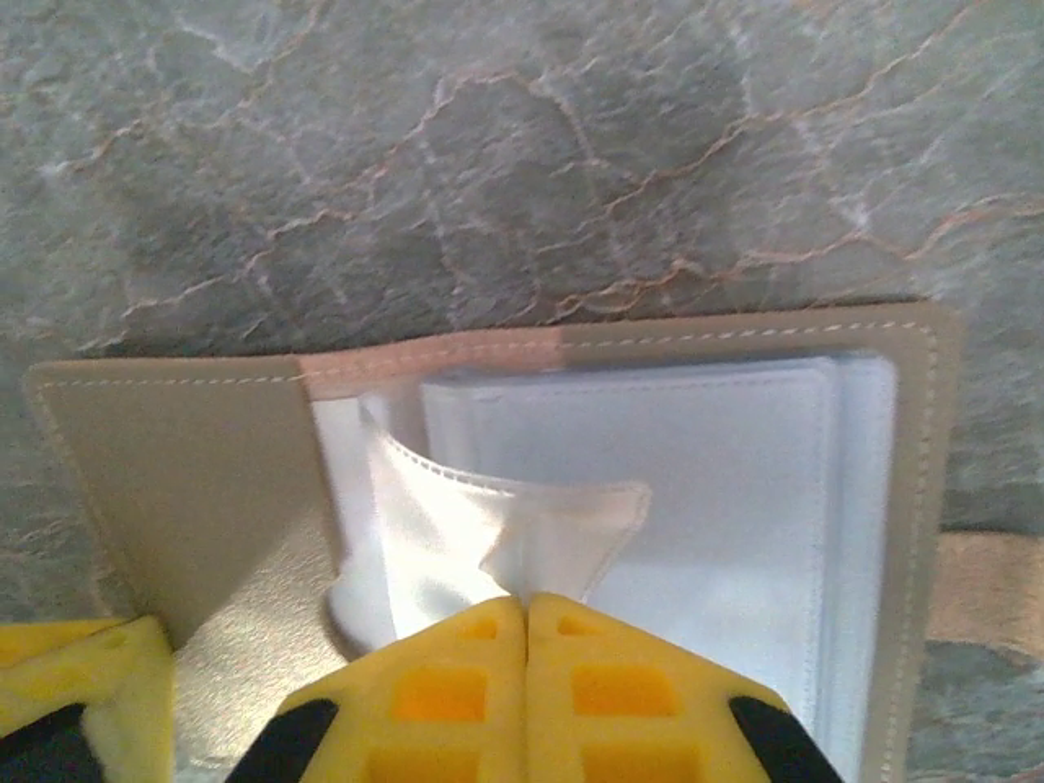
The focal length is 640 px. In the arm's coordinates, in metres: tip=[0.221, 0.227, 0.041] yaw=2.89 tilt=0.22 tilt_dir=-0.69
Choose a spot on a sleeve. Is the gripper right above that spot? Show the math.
Sleeve: pixel (491, 514)
Spot straight below the gripper: (554, 542)
Error right in the image ≈ -0.011 m
Error up in the image ≈ 0.004 m
Image right, in the arm's axes = (cos(yaw), sin(yaw)) = (cos(2.89), sin(2.89)) = (-0.969, 0.249)
Image up, in the arm's axes = (-sin(yaw), cos(yaw)) = (-0.249, -0.969)
Move = error right * image right + error up * image up = -0.011 * (-0.969, 0.249) + 0.004 * (-0.249, -0.969) = (0.010, -0.007) m
Target = tip + move = (0.221, 0.227) + (0.010, -0.007) = (0.231, 0.220) m
Distance to move = sqrt(0.010^2 + (-0.007)^2) = 0.012 m
Lined up (within 0.02 m)? 0.012 < 0.02, so yes
